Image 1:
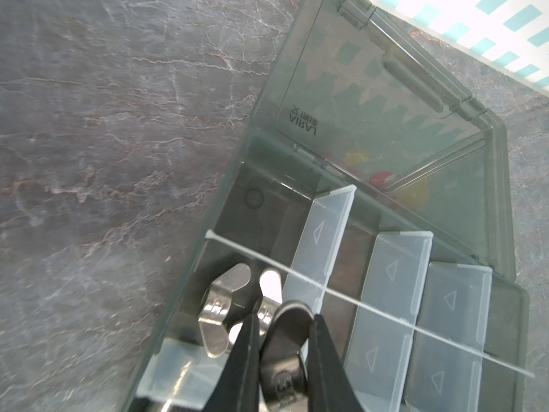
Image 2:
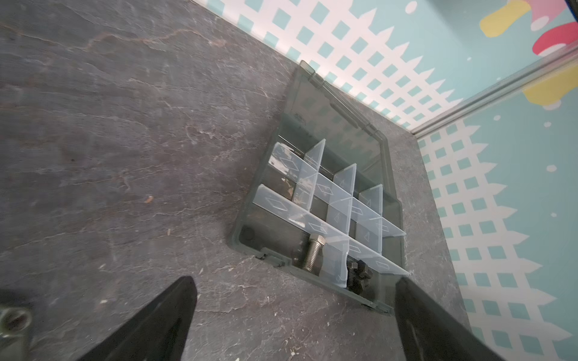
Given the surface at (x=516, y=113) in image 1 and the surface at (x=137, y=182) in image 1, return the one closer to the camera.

surface at (x=137, y=182) in image 1

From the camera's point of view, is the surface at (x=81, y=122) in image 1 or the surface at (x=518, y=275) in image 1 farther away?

surface at (x=518, y=275) in image 1

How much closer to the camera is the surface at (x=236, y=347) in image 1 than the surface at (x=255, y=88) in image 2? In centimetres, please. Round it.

29

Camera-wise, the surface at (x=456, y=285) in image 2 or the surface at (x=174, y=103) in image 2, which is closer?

surface at (x=174, y=103) in image 2

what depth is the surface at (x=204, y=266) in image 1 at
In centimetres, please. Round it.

17

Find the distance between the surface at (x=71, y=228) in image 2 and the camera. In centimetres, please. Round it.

18

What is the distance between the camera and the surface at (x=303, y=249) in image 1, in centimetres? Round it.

17

